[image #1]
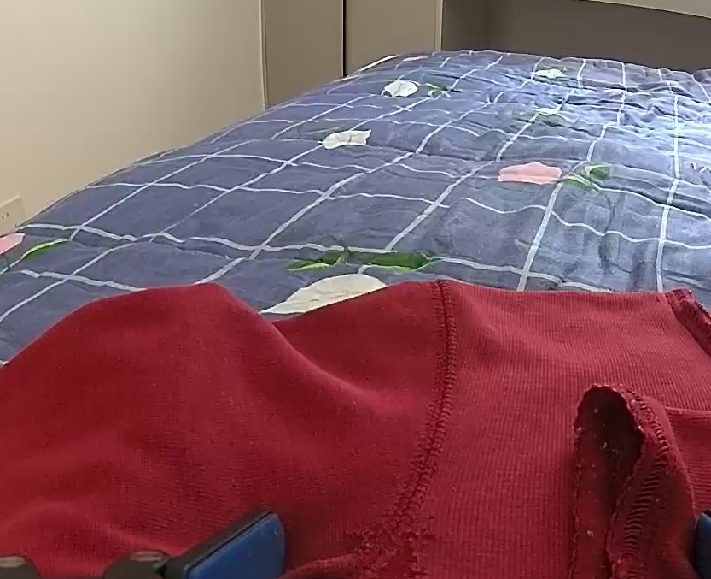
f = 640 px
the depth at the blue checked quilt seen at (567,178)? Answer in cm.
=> 39.5 cm
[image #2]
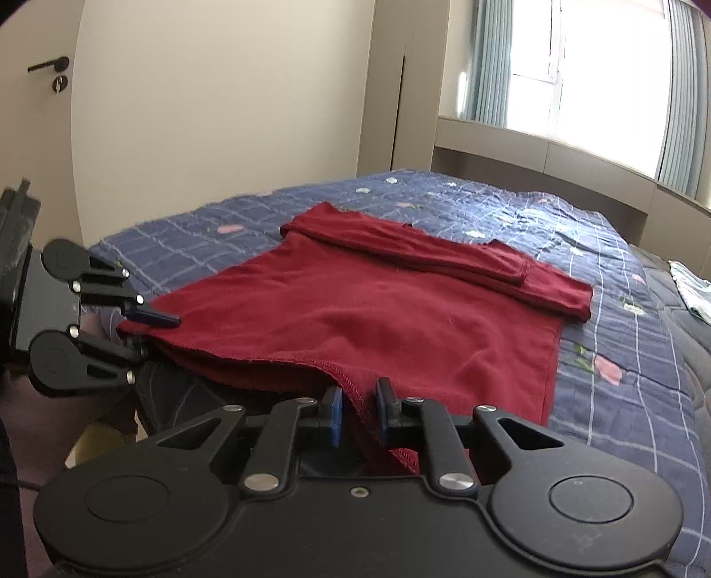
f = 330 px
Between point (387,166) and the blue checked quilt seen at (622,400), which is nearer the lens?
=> the blue checked quilt seen at (622,400)
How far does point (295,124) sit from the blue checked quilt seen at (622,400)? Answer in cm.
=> 188.4 cm
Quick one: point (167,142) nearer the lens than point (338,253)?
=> no
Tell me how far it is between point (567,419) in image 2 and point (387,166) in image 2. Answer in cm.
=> 216.2 cm
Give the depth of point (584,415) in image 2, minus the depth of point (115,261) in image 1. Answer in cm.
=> -9.1 cm
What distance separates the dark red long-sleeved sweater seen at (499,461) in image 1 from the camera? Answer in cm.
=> 15.9 cm
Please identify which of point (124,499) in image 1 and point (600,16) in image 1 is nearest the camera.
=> point (124,499) in image 1
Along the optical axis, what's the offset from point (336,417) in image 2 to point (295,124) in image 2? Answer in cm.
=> 153.4 cm
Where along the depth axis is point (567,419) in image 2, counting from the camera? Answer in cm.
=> 21.8 cm
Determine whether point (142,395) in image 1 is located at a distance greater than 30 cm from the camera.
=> no
